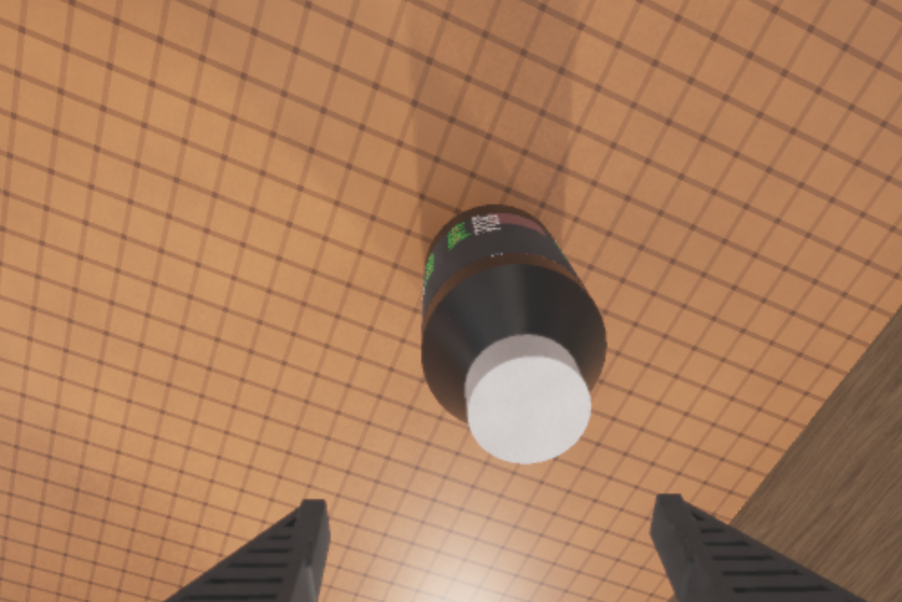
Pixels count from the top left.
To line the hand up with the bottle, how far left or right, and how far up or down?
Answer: right: 0.7 cm / up: 2.7 cm
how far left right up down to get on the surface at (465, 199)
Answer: left: 0.1 cm / up: 3.8 cm
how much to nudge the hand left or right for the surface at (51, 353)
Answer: left: 17.3 cm
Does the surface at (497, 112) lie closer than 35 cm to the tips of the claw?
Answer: yes
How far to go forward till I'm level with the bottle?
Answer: 3.9 cm
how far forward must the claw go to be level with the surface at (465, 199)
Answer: 13.4 cm
